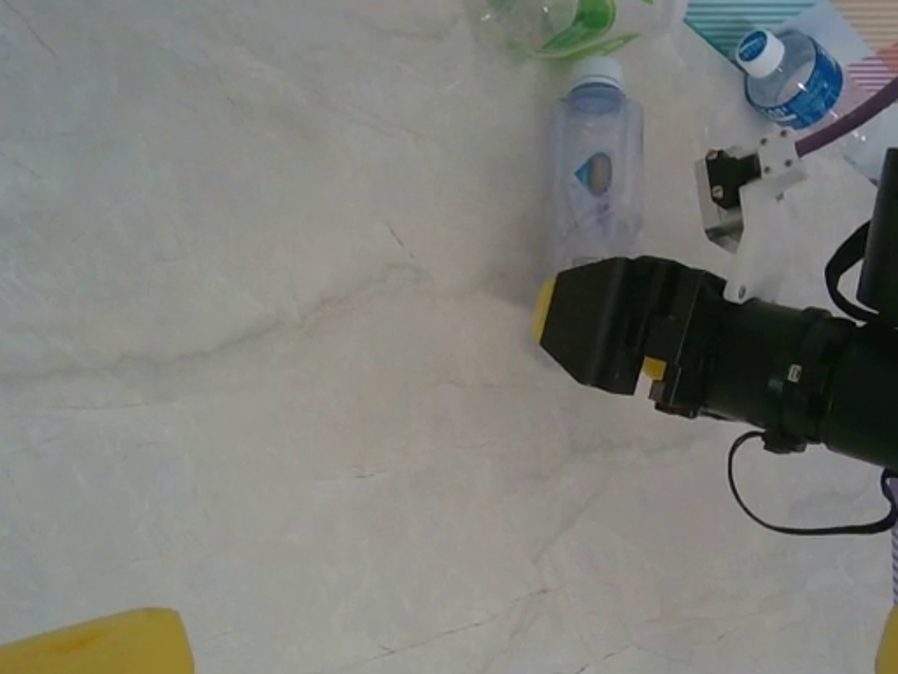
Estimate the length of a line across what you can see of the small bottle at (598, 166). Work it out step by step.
Actual size ~ 5.5 cm
Edge pixels: (551, 165), (641, 167)
Size in the image = sqrt((641 - 551)**2 + (167 - 165)**2) = 90 px
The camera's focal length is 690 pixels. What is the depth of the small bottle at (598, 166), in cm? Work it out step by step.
Depth = focal length * actual size / size in the image = 690 * 5.5 / 90 = 42.2 cm
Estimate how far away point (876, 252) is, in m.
0.246
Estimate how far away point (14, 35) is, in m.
0.237
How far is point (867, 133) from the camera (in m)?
0.691
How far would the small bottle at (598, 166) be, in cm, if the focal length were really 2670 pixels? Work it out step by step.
Depth = focal length * actual size / size in the image = 2670 * 5.5 / 90 = 163.2 cm
